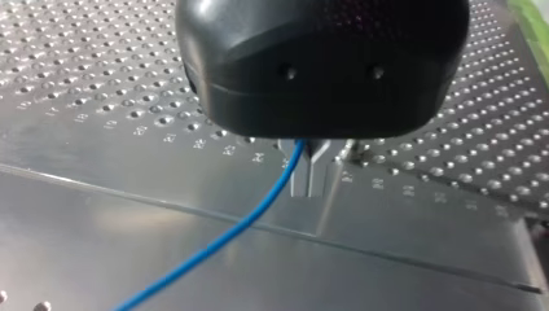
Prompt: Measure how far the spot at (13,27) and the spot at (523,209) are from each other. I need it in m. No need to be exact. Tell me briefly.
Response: 0.42 metres or so.

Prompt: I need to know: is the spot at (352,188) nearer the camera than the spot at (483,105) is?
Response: Yes.

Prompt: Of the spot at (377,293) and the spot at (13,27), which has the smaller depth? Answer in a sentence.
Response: The spot at (377,293) is nearer the lens.

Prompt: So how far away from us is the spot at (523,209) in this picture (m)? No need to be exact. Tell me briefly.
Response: Maybe 0.26 metres.

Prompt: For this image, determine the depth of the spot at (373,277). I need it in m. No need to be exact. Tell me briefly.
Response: Roughly 0.20 metres.

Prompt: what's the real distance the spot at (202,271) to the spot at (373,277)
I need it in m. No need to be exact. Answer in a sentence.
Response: That's roughly 0.09 metres.

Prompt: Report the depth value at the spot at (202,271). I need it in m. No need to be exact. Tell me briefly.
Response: Around 0.19 metres.

